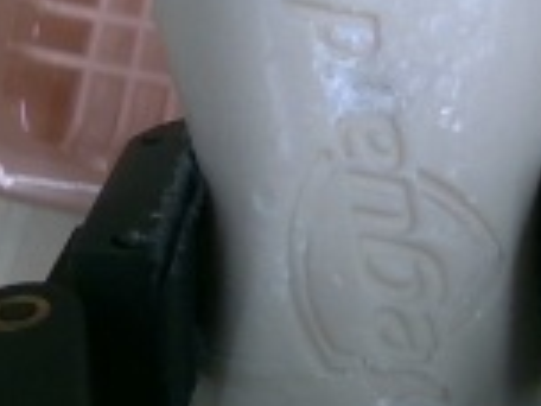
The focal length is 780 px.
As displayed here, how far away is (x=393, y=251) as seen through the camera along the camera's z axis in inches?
2.93

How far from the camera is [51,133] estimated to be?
159mm

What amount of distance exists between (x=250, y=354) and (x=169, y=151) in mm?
25

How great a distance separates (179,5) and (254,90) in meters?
0.014

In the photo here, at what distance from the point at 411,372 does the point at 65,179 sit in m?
0.084

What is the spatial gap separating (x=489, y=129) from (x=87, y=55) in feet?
0.338

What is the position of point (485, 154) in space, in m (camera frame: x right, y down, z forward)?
(0.021, -0.005, 0.076)

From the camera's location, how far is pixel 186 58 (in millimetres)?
82

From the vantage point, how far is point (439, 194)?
7.5 centimetres

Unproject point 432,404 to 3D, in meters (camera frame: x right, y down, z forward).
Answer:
(0.015, 0.018, 0.073)

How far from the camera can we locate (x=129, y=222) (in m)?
0.074

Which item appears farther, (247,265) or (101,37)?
(101,37)

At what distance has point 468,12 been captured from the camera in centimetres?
7.4

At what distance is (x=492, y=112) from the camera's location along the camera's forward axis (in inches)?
3.00

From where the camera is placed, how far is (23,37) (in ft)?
0.495

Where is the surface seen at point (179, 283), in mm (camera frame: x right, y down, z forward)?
(-9, 8, 77)

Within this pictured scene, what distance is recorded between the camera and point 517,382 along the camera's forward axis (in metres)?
0.077

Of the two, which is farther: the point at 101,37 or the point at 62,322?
the point at 101,37

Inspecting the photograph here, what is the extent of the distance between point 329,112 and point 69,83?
9.7 centimetres
